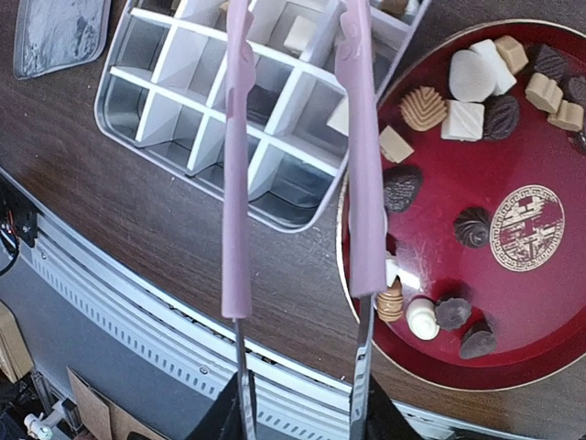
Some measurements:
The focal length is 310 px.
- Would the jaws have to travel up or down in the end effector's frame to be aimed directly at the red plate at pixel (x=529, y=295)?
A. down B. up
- A
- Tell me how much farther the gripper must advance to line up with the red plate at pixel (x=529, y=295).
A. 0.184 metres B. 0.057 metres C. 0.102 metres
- C
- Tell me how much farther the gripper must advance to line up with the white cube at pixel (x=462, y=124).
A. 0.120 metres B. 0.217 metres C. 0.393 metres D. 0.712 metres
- A
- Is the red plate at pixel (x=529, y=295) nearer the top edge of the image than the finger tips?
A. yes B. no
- A
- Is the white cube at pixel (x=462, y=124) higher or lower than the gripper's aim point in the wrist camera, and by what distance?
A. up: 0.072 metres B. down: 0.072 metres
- A
